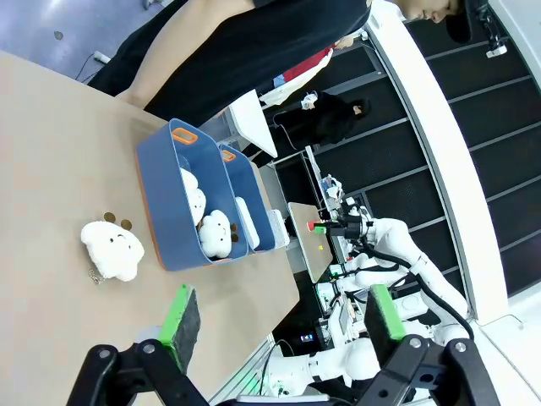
**distance from camera to point [301, 226]?
1) 5152 mm
2) 2352 mm**
2)

**Which one is closer to the lens, the basket located at [250, 190] or point [69, 385], in this image?
1) the basket located at [250, 190]
2) point [69, 385]**
2)

**Let me know the depth of the lone plush toy located at [113, 250].
1) 195 mm
2) 369 mm**
2)

**Which is the far one, point [253, 280] or point [443, 73]?
1) point [443, 73]
2) point [253, 280]**
1)

**In the actual world, point [534, 226] is how far from the basket located at [250, 190]?
1) 5075 mm
2) 2763 mm**
1)

**How far away does point [500, 337] sit from the point where this was shot?
1) 8325 mm
2) 13269 mm
3) 3277 mm
4) 5223 mm**
3)

